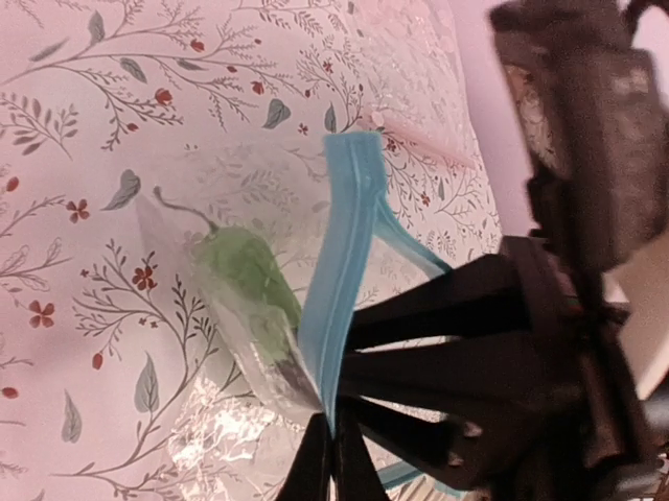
What's the camera depth reading for point (144,268)? Tell me briefly.
Along the camera's viewing axis, point (144,268) is 17.0 centimetres out.
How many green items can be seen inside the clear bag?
There is one green item inside the bag.
From this vantage point, how far off is the spot at (418,136)? Answer in a sentence.
Relative to the camera, the spot at (418,136) sits at a depth of 38.4 centimetres.
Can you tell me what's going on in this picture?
A black gripper is at the blue-edged opening of a clear plastic bag with a green object inside, over a flower-patterned surface.
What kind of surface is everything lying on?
A pale surface with a floral print
